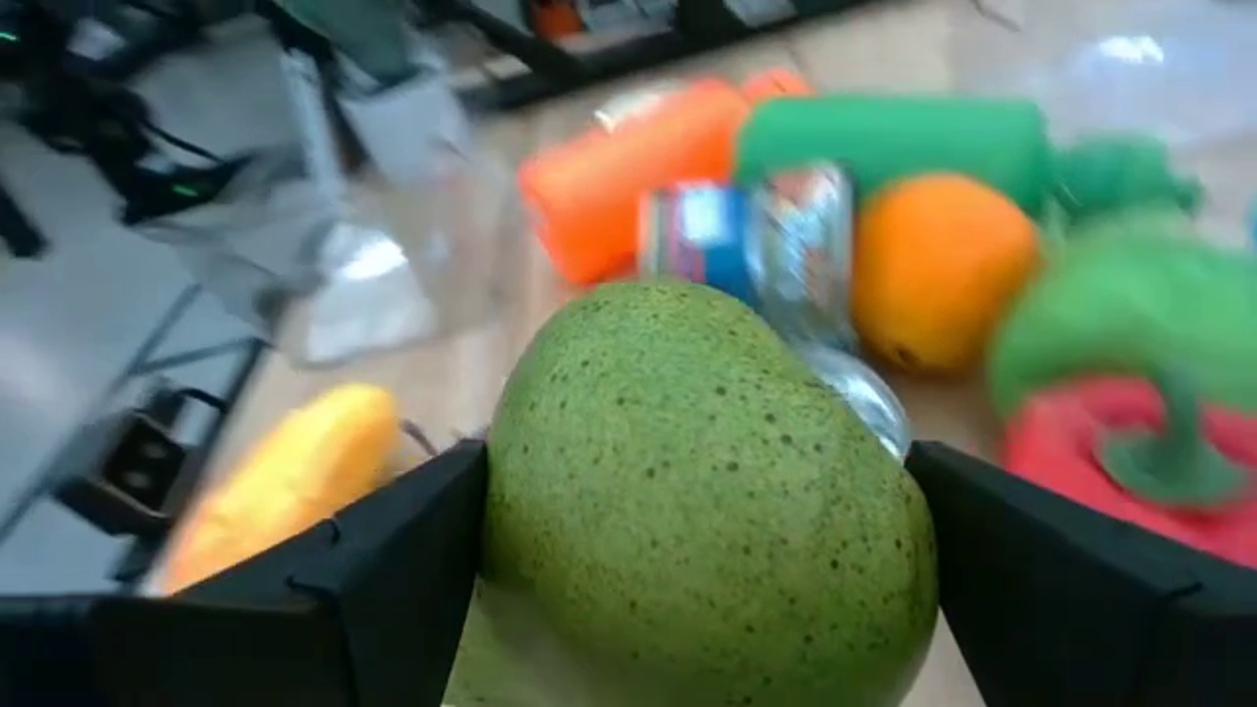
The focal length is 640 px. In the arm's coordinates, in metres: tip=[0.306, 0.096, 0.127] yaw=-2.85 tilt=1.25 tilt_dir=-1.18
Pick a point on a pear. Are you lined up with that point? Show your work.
Pear: at (708, 499)
Spot straight below the gripper: (694, 466)
Offset right in the picture: about 0.004 m
Offset up in the picture: about -0.023 m
Picture right, in the arm's axes = (cos(yaw), sin(yaw)) = (cos(-2.85), sin(-2.85)) = (-0.958, -0.287)
Picture up, in the arm's axes = (-sin(yaw), cos(yaw)) = (0.287, -0.958)
Move = offset right * picture right + offset up * picture up = 0.004 * (-0.958, -0.287) + (-0.023) * (0.287, -0.958) = (-0.010, 0.021) m
New position = tip + move = (0.306, 0.096) + (-0.010, 0.021) = (0.296, 0.117) m
Length of the move = sqrt((-0.010)^2 + 0.021^2) = 0.023 m
Lined up (within 0.02 m)? 0.023 >= 0.02, so no
